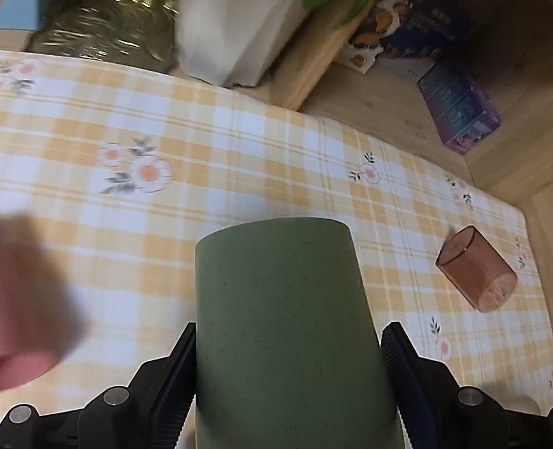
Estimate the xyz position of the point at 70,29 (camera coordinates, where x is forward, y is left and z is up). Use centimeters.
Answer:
(35.9, 28.0, 26.3)

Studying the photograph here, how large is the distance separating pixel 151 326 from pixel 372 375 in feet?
0.61

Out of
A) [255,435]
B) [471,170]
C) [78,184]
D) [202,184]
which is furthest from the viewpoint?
[471,170]

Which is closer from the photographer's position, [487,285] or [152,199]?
[152,199]

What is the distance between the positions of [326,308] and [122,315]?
188 millimetres

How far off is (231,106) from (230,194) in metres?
0.12

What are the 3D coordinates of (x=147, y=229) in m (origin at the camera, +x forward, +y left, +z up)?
(0.267, 0.102, -0.004)

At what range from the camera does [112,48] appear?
0.38 m

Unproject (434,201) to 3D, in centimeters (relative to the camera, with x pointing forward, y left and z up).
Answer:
(45.9, -22.2, 3.3)

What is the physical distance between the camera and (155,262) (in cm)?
25.7

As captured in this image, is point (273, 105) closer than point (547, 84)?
Yes

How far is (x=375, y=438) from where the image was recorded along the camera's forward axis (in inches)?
3.20

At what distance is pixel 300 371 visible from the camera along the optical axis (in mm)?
84

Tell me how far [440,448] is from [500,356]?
43.9 centimetres

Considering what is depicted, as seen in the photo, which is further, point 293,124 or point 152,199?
point 293,124

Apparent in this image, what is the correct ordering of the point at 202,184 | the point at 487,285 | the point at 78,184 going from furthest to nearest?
the point at 487,285
the point at 202,184
the point at 78,184

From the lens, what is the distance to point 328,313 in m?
0.09

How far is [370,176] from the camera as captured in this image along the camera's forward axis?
41.9cm

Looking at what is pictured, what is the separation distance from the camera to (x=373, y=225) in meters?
0.38

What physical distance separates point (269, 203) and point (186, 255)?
0.10m

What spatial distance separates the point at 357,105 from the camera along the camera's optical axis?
531 mm

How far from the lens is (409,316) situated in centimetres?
34.2

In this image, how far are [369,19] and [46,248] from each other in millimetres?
545
